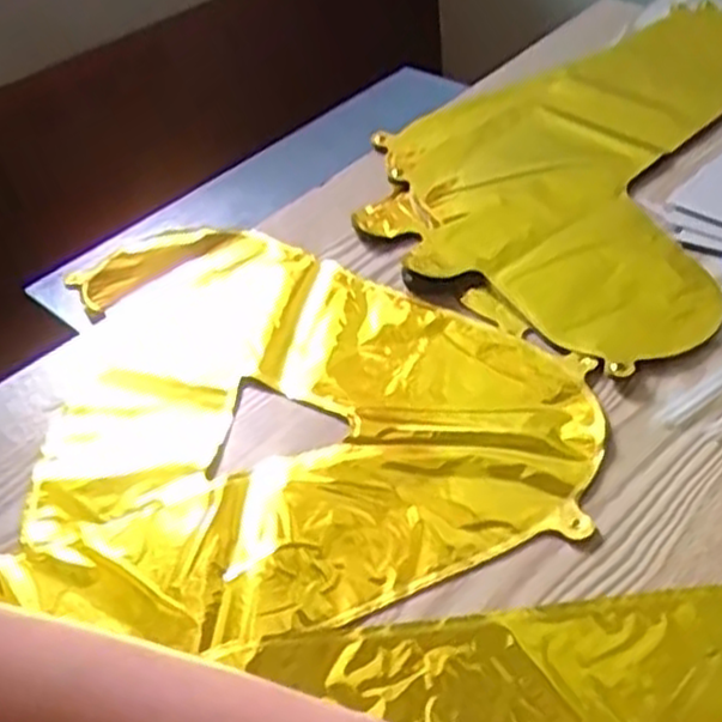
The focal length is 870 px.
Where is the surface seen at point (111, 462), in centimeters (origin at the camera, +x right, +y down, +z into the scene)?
(-12.9, 5.3, 45.1)

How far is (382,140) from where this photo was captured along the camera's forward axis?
67.7 centimetres

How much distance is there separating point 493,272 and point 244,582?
0.823 ft

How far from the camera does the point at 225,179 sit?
71.6 cm

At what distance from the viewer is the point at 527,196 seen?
59.4 centimetres

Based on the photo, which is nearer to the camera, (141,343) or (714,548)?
(714,548)

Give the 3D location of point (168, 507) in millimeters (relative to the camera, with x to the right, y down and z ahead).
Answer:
(-94, 72, 426)

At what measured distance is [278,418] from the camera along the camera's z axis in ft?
1.527

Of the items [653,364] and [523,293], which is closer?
[653,364]

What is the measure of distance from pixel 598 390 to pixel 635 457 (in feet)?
0.161

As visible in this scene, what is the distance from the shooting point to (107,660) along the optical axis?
286 mm

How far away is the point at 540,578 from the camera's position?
1.244ft

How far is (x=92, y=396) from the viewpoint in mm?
493

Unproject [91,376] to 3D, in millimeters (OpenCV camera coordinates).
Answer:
(-155, 9, 501)

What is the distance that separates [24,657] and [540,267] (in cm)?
37.4

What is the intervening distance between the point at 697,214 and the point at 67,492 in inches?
16.95

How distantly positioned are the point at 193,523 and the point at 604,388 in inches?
8.80

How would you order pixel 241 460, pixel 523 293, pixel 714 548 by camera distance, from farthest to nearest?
pixel 523 293 → pixel 241 460 → pixel 714 548

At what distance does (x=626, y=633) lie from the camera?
35.7cm

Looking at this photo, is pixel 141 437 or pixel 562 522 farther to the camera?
pixel 141 437

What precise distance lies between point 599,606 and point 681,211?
1.030 ft

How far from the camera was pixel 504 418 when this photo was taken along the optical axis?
17.71 inches

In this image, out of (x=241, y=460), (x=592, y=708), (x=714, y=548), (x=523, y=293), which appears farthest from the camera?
(x=523, y=293)
